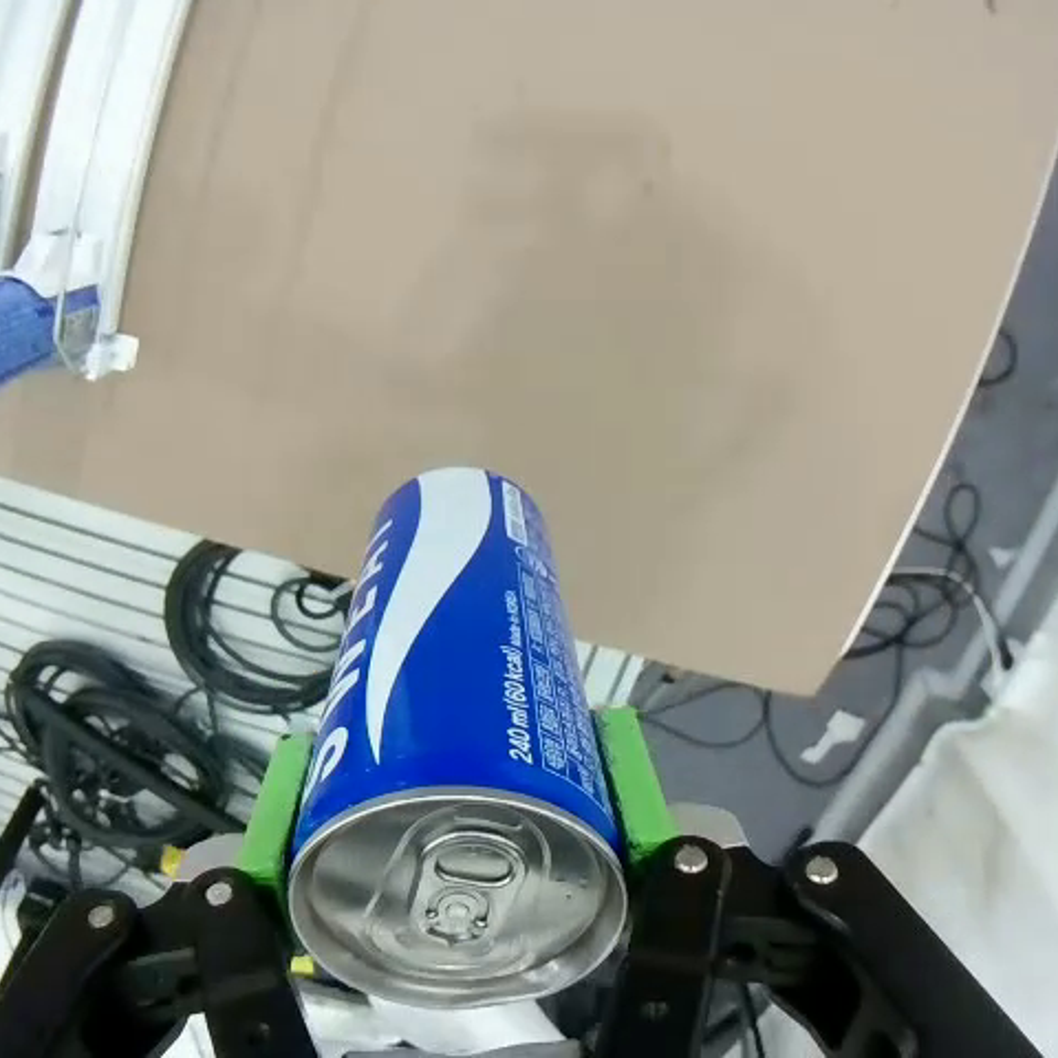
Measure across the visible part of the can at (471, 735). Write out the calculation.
Actual size: about 4.3 cm
Endpoints: (316, 749), (590, 726)
Size in pixels = sqrt((590 - 316)^2 + (749 - 726)^2) = 275 px
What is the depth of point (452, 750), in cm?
10.5
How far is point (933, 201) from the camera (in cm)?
38.5
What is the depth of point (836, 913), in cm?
8.7
